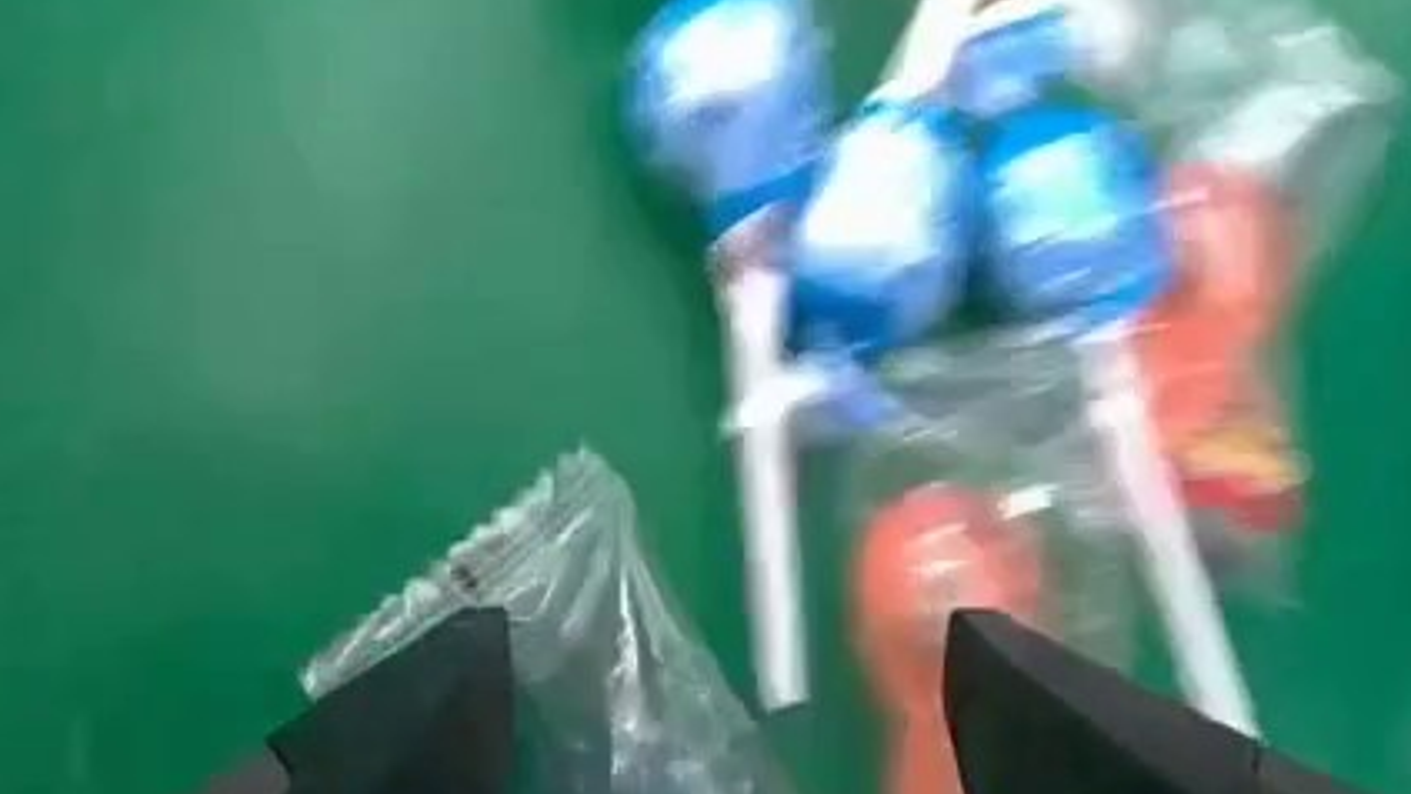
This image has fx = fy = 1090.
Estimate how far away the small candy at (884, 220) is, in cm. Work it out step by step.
Actual span ≈ 2.8 cm
Opposite edges: (867, 351), (900, 103)
Span in the image = sqrt((900 - 867)^2 + (351 - 103)^2) = 250 px
Depth = focal length * actual span / span in the image = 1090 * 2.8 / 250 = 12.2 cm
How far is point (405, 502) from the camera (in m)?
0.115
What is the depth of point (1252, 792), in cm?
6.8
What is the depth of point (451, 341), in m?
0.117
